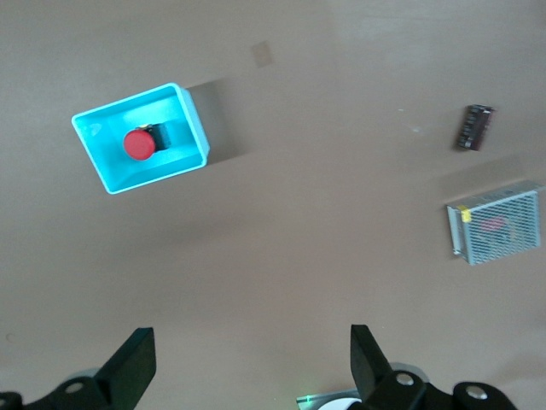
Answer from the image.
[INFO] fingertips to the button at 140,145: 33cm
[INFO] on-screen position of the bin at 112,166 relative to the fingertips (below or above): above
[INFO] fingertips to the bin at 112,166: 39cm
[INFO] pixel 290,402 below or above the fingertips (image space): below
